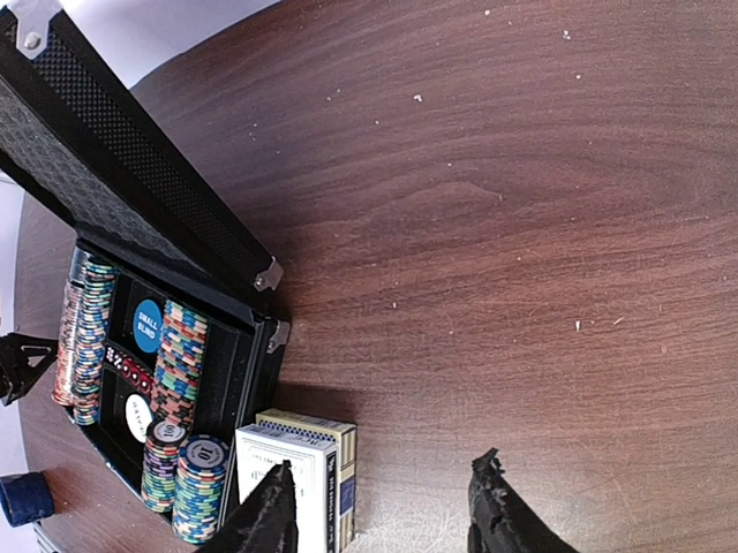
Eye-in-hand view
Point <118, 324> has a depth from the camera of 12.7in.
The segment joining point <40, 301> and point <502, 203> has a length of 25.0in.
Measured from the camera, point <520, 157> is 8.3in away.
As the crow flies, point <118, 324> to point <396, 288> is 11.1in.
